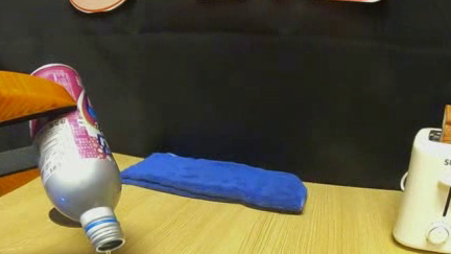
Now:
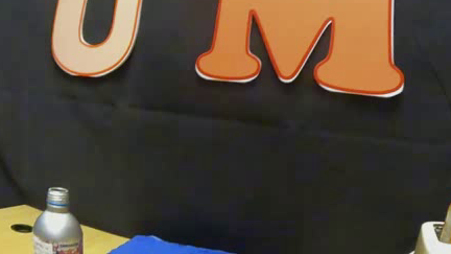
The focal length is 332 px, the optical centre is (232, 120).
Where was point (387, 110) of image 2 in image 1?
[375, 16]
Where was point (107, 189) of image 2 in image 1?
[125, 110]
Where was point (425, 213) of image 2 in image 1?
[424, 122]
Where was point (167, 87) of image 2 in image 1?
[171, 10]
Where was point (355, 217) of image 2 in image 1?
[353, 123]
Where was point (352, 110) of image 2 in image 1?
[341, 16]
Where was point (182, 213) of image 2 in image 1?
[192, 128]
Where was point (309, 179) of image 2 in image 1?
[306, 85]
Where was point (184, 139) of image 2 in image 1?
[189, 57]
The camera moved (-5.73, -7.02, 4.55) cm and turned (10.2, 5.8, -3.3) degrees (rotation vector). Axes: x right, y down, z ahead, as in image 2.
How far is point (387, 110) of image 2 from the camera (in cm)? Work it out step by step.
In image 1: (375, 16)
Lens distortion: too large to triangulate
Estimated depth ≈ 48.1 cm
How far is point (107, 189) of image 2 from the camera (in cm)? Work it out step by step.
In image 1: (125, 110)
Lens distortion: too large to triangulate
Estimated depth ≈ 65.0 cm
